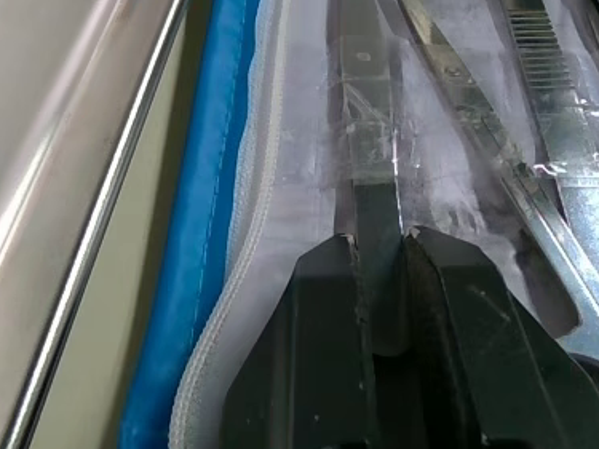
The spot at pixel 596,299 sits 9.8 centimetres from the camera.
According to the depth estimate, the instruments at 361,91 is 12.4 centimetres from the camera.
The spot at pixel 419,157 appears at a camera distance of 11.5 centimetres.
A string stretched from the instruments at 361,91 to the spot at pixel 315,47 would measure 1.5 centimetres.
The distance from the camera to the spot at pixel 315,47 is 13.0 centimetres.
